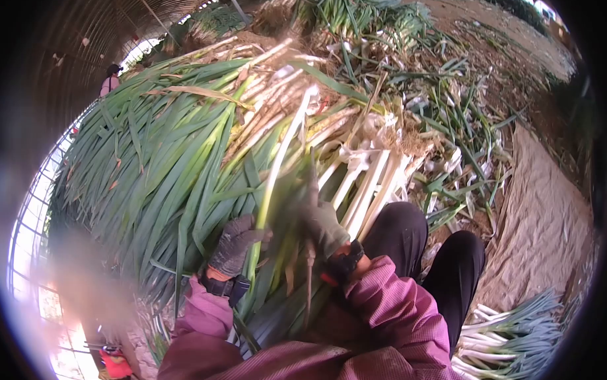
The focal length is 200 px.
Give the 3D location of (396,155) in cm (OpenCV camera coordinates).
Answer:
(23.0, -8.3, 45.8)

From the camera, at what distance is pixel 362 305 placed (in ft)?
0.992

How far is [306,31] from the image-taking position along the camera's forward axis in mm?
1124

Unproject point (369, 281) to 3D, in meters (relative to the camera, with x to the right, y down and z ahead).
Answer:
(0.103, 0.143, 0.283)

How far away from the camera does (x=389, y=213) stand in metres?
0.415

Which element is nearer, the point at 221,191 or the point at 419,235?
the point at 419,235

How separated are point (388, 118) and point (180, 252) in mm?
638

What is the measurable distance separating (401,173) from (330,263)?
0.270 m

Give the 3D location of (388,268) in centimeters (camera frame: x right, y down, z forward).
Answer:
(13.8, 12.7, 28.9)

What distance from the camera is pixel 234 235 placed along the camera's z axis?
1.137 ft

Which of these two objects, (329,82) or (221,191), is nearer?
(221,191)

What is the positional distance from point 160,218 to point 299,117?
40.4 centimetres

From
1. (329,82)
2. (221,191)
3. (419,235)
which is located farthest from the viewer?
(329,82)

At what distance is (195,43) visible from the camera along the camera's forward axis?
278.4cm

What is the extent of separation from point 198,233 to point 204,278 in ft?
0.402

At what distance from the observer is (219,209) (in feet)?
1.454

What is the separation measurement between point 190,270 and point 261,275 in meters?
0.176

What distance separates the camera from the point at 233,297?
0.357 metres

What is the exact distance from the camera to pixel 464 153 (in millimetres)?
710

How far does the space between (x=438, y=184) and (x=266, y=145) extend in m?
0.692

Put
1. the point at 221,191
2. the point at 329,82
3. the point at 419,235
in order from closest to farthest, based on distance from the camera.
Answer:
the point at 419,235 → the point at 221,191 → the point at 329,82

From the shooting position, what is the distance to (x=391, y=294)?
276 millimetres
